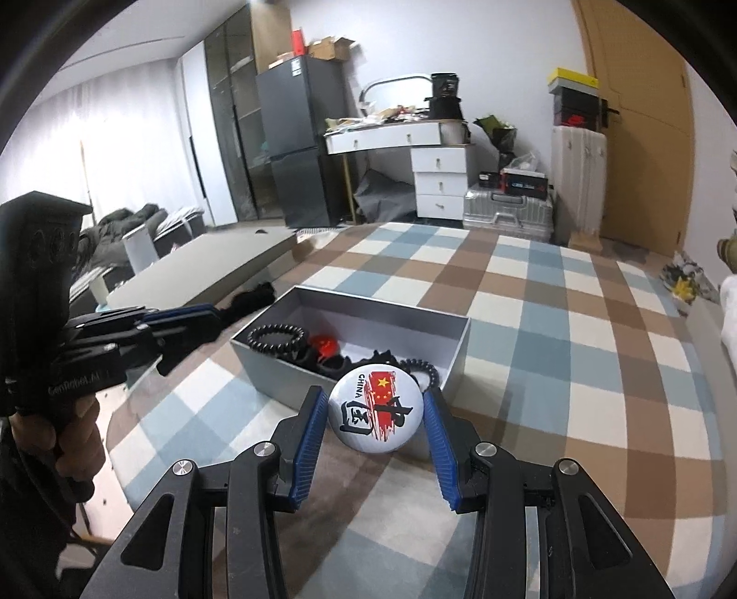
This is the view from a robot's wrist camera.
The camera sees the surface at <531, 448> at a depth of 16.9 cm.
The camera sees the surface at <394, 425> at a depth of 11.0 cm.
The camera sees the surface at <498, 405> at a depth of 21.0 cm.
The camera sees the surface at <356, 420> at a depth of 11.3 cm.
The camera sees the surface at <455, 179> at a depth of 155.1 cm.
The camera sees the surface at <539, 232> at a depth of 123.1 cm.
